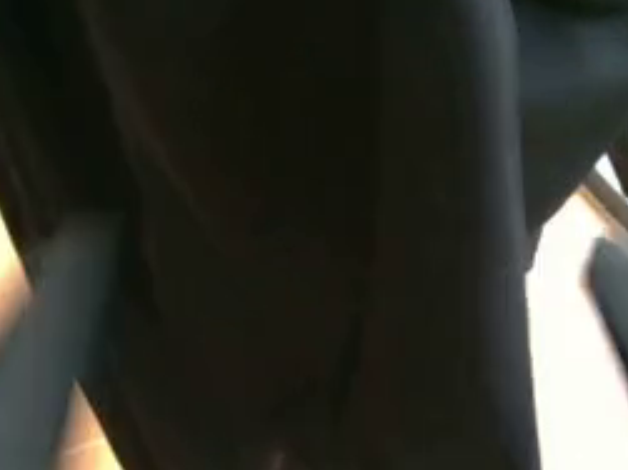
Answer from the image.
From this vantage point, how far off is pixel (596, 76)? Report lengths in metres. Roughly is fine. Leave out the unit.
0.56
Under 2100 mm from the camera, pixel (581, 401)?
Yep
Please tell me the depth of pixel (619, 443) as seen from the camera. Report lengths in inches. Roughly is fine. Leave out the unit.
46
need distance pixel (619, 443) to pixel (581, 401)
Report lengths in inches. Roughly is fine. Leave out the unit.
3
